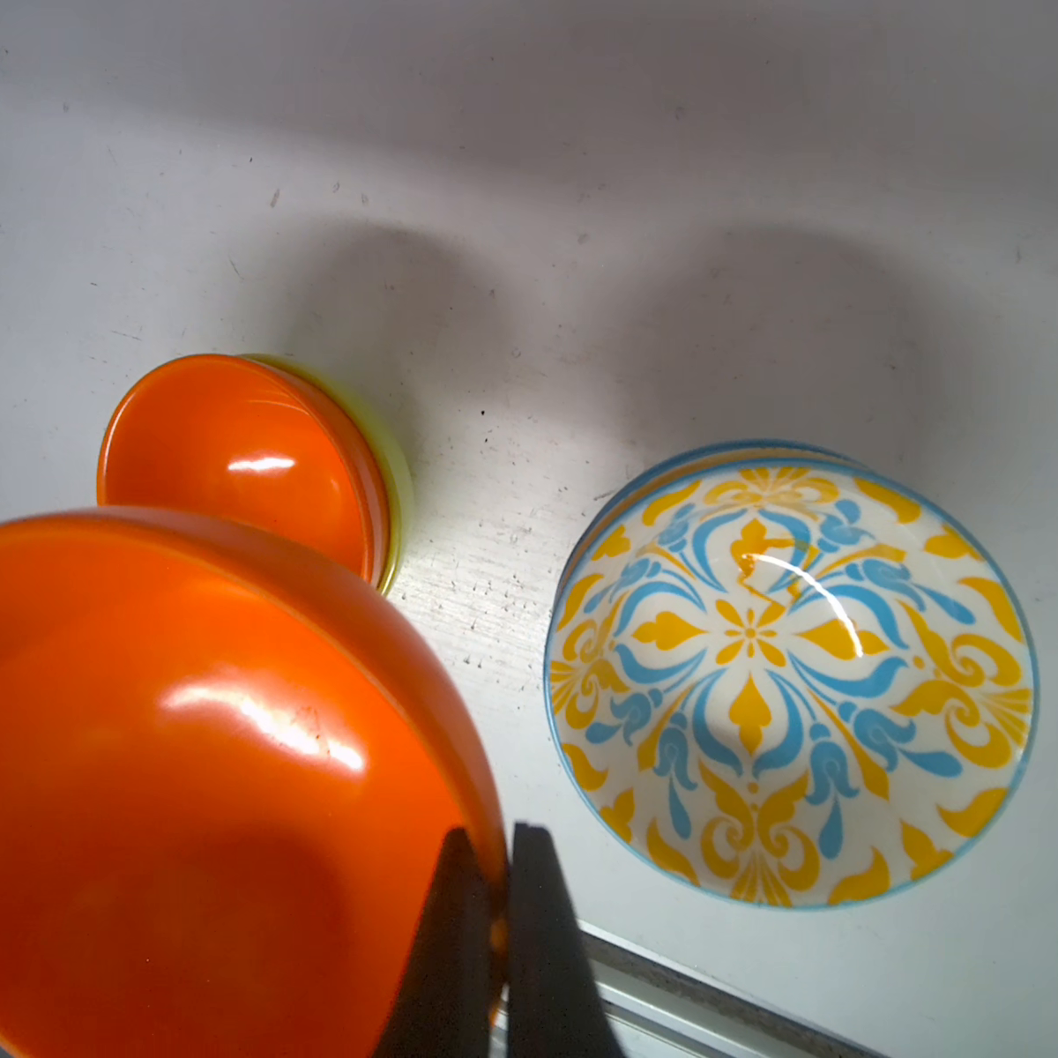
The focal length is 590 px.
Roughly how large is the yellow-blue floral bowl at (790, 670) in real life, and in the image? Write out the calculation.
Physical span ~ 12.2 cm
Edge pixels: (690, 885), (886, 479)
Span in pixels = sqrt((886 - 690)**2 + (885 - 479)**2) = 451 px
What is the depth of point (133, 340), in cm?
29.5
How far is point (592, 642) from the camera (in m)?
0.187
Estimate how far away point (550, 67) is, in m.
0.221
